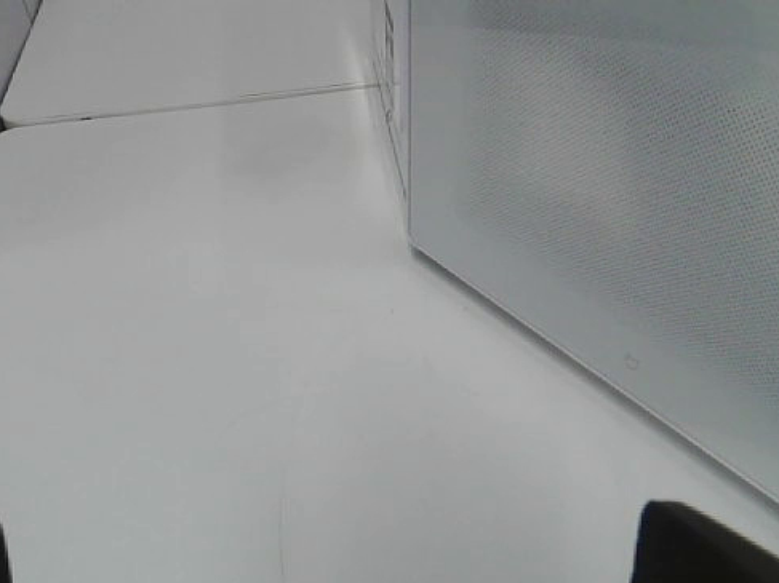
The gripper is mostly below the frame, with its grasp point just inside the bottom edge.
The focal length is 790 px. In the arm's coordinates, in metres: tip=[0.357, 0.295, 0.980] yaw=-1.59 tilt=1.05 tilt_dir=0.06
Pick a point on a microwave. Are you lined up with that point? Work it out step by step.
Microwave: pixel (613, 160)
Going straight down, the gripper lands: below the image
Offset right in the image ≈ 0.123 m
Offset up in the image ≈ 0.245 m
Image right, in the arm's axes = (cos(yaw), sin(yaw)) = (cos(-1.59), sin(-1.59)) = (-0.019, -1.000)
Image up, in the arm's axes = (-sin(yaw), cos(yaw)) = (1.000, -0.019)
Move = offset right × image right + offset up × image up = 0.123 × (-0.019, -1.000) + 0.245 × (1.000, -0.019) = (0.243, -0.128) m
New position = tip + move = (0.357, 0.295) + (0.243, -0.128) = (0.600, 0.167) m
Length of the move = √(0.243² + (-0.128)²) = 0.275 m
Lined up (within 0.02 m)? 0.275 ≥ 0.02, so no
